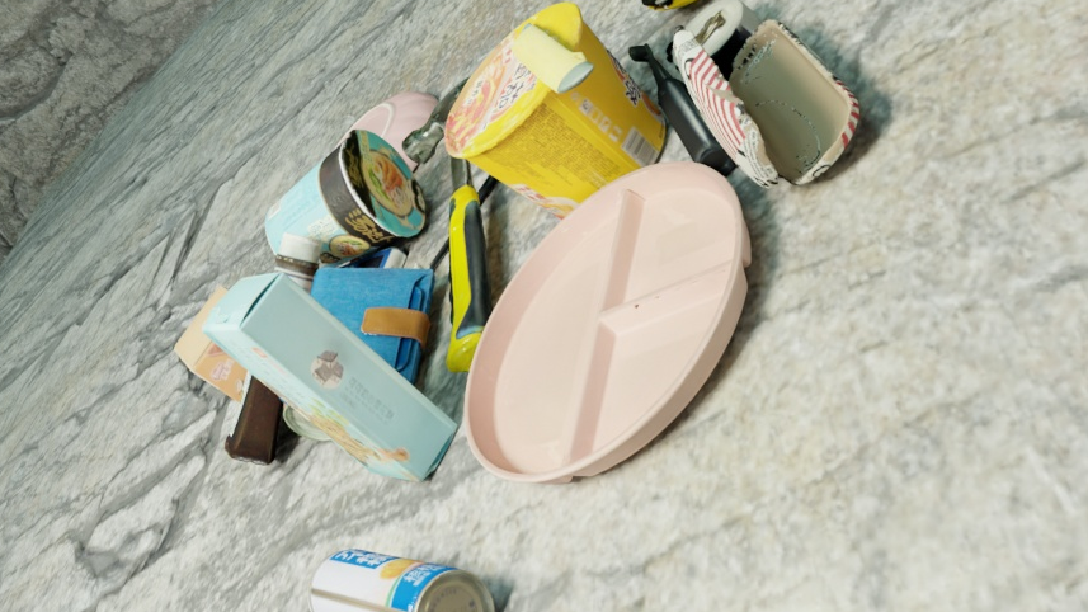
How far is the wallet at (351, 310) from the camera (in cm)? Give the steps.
Opposite edges: (310, 294), (433, 294)
Actual span parallel to the image plane ~ 9.7 cm
Span in the image = 433 - 310 = 123 px
Focal length ~ 1160 px
Depth = focal length * actual span / span in the image = 1160 * 9.7 / 123 = 91.5 cm
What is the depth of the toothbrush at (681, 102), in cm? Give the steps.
Opposite edges: (640, 44), (721, 174)
Actual span parallel to the image plane ~ 10.9 cm
Span in the image = sqrt((721 - 640)**2 + (174 - 44)**2) = 153 px
Depth = focal length * actual span / span in the image = 1160 * 10.9 / 153 = 82.6 cm
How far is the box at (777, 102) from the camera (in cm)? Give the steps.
Opposite edges: (682, 30), (821, 175)
Actual span parallel to the image plane ~ 12.2 cm
Span in the image = sqrt((821 - 682)**2 + (175 - 30)**2) = 201 px
Depth = focal length * actual span / span in the image = 1160 * 12.2 / 201 = 70.4 cm
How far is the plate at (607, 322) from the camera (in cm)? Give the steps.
Opposite edges: (727, 180), (491, 472)
Actual span parallel to the image plane ~ 23.3 cm
Span in the image = sqrt((727 - 491)**2 + (472 - 180)**2) = 375 px
Depth = focal length * actual span / span in the image = 1160 * 23.3 / 375 = 72.1 cm
